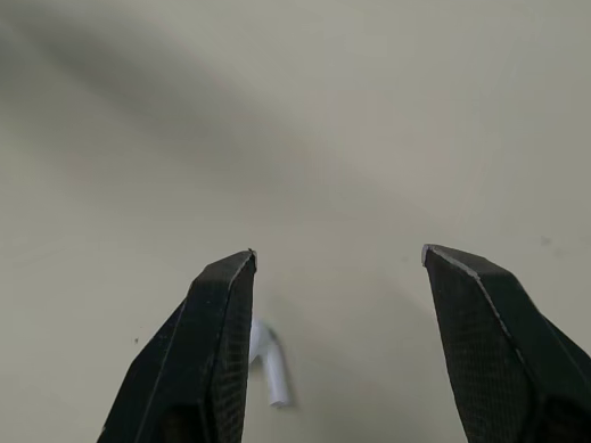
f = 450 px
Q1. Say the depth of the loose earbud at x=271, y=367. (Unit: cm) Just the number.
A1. 13

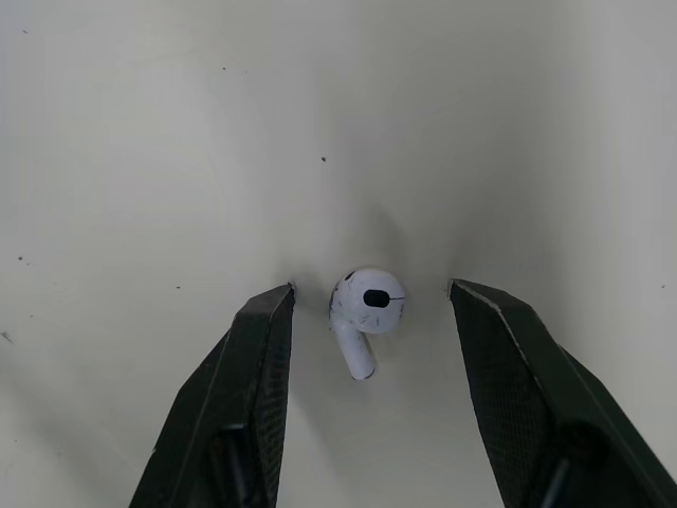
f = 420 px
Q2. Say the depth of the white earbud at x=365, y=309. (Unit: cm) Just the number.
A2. 10

